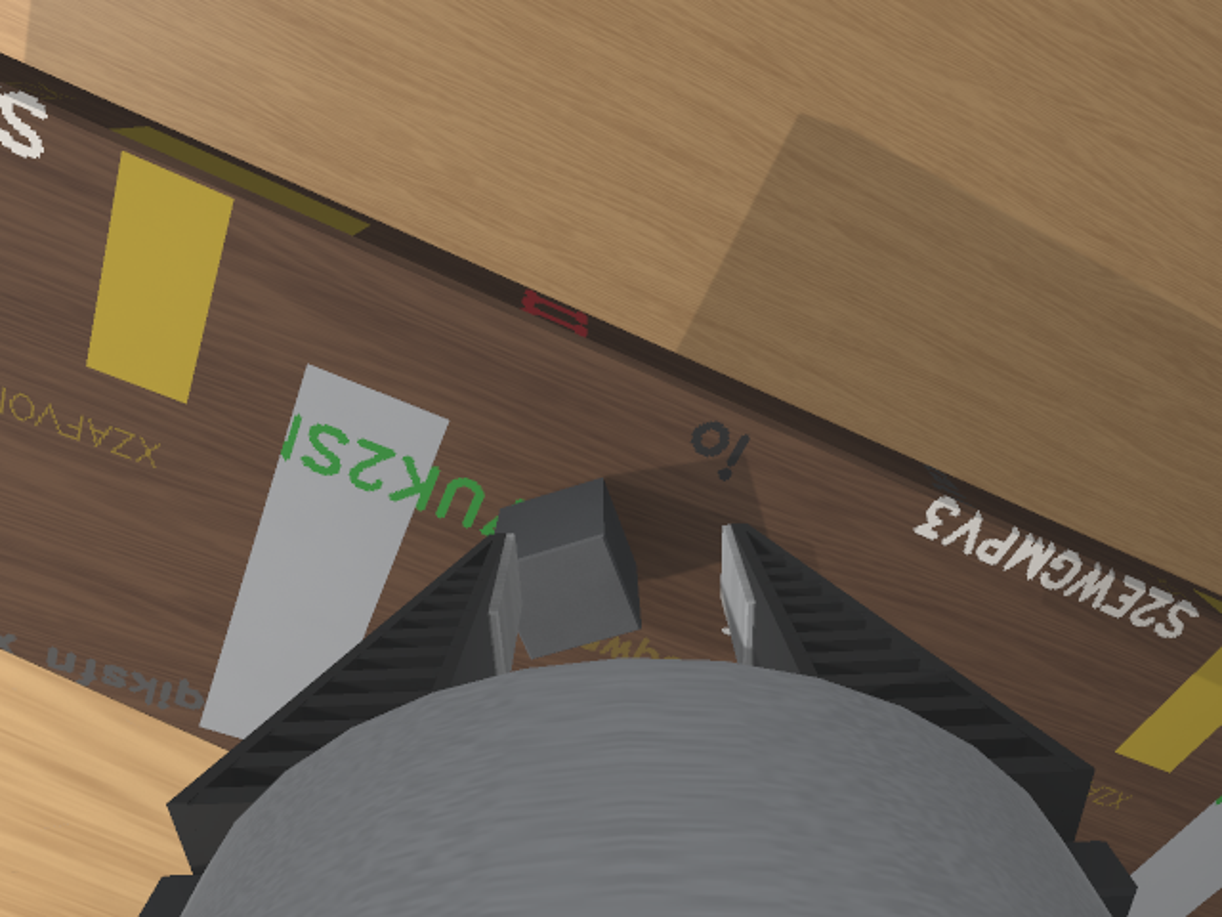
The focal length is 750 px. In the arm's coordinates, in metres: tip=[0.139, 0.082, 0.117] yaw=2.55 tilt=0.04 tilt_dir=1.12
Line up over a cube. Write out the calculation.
Cube: pixel (571, 570)
Spot straight below the gripper: (612, 410)
Error right in the image ≈ -0.012 m
Error up in the image ≈ -0.032 m
Image right, in the arm's axes = (cos(yaw), sin(yaw)) = (cos(2.55), sin(2.55)) = (-0.830, 0.558)
Image up, in the arm's axes = (-sin(yaw), cos(yaw)) = (-0.558, -0.830)
Move = error right * image right + error up * image up = -0.012 * (-0.830, 0.558) + (-0.032) * (-0.558, -0.830) = (0.028, 0.020) m
New position = tip + move = (0.139, 0.082) + (0.028, 0.020) = (0.167, 0.102) m
Length of the move = sqrt(0.028^2 + 0.020^2) = 0.034 m
Lined up already (within 0.02 m)? 0.034 >= 0.02, so no
